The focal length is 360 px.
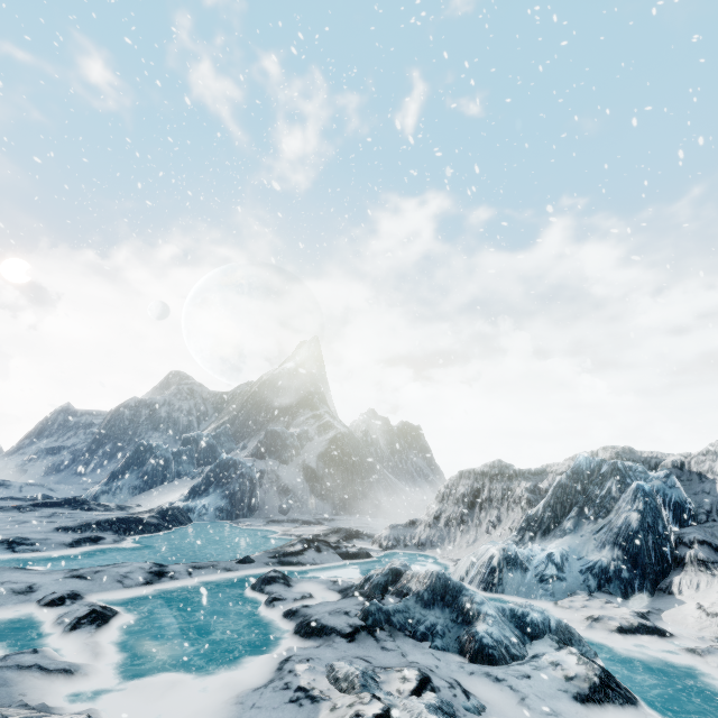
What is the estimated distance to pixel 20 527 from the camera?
19422 millimetres

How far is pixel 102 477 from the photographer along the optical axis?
65.1 meters

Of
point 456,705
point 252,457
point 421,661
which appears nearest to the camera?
point 456,705

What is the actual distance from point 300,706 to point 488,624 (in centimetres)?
430

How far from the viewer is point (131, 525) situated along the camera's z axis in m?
21.5

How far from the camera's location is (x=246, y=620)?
9078mm

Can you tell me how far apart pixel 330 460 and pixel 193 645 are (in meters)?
37.3

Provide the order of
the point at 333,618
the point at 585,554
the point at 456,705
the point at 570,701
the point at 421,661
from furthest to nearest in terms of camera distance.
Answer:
the point at 585,554
the point at 333,618
the point at 421,661
the point at 570,701
the point at 456,705

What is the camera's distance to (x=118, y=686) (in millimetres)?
5605

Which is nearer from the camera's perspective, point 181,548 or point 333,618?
point 333,618

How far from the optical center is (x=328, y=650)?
22.3 ft

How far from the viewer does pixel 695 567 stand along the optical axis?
1156 cm

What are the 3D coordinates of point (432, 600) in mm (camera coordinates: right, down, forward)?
(1689, 5556, 8250)

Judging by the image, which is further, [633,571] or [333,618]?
[633,571]

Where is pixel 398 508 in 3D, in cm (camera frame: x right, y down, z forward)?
(476, 1791, 4294)

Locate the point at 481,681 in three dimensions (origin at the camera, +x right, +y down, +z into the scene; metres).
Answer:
(2.07, 5.43, 6.04)

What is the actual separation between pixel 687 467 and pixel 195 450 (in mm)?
52360

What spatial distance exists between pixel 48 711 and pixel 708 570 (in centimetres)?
1660

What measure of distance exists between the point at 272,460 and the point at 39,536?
26792 millimetres

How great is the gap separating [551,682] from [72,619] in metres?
9.35

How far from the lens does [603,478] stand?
16.7 meters

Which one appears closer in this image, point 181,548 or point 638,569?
point 638,569

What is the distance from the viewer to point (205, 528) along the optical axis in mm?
28109
